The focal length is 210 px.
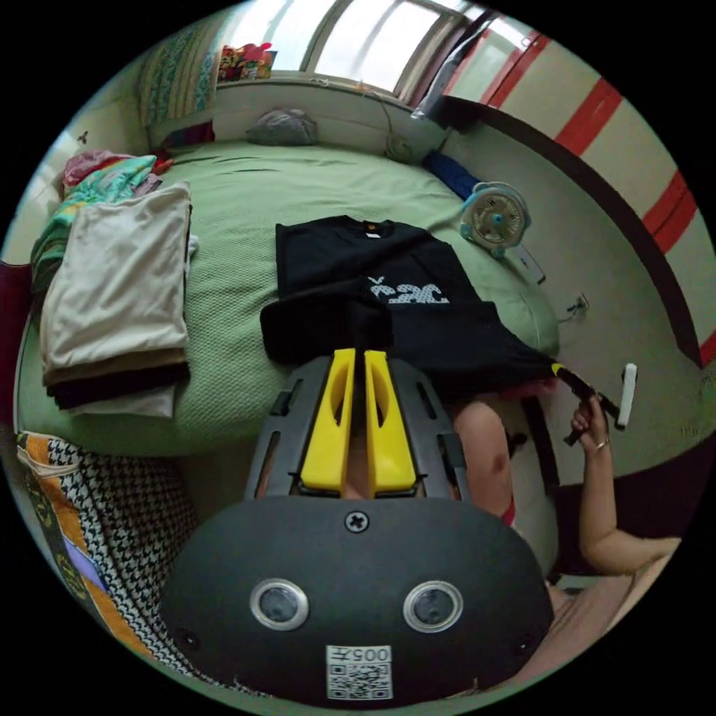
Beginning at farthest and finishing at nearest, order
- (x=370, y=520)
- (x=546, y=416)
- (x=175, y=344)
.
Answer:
(x=546, y=416) → (x=175, y=344) → (x=370, y=520)

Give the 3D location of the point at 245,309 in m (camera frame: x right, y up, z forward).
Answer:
(-0.189, 0.086, 0.299)

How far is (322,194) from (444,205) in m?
0.583

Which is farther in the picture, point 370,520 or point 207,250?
point 207,250

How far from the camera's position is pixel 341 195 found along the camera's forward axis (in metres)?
0.512

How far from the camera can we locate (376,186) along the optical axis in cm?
62.9

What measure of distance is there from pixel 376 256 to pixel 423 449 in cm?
43.1

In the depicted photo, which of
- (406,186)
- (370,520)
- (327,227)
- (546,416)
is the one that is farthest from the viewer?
(546,416)

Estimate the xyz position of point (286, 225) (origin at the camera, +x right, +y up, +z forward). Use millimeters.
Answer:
(-167, 302, 386)

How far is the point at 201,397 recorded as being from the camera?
23.9 cm

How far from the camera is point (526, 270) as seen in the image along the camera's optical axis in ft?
2.444

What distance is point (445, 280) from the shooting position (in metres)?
0.467

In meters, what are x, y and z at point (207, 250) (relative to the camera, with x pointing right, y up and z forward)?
(-0.296, 0.215, 0.300)

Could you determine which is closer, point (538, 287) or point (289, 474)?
point (289, 474)

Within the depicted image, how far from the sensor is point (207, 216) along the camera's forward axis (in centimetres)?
33.4

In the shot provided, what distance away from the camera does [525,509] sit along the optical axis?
0.767 meters

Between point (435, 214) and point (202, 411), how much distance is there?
880mm

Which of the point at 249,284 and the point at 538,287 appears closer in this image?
the point at 249,284

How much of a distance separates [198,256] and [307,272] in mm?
222

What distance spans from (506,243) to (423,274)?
18.85 inches

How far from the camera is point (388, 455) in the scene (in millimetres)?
70

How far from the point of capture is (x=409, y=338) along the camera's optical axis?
355mm

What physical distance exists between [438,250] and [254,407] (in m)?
0.561
